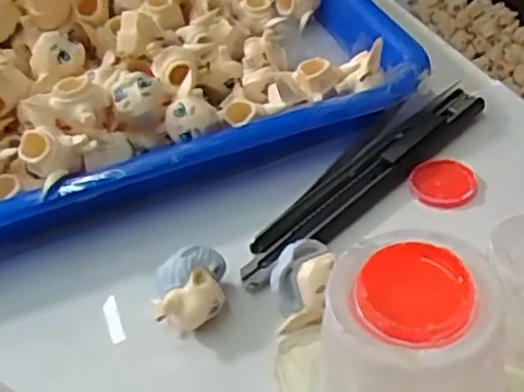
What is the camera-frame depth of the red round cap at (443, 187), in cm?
27.8
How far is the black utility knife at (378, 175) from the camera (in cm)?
28.1
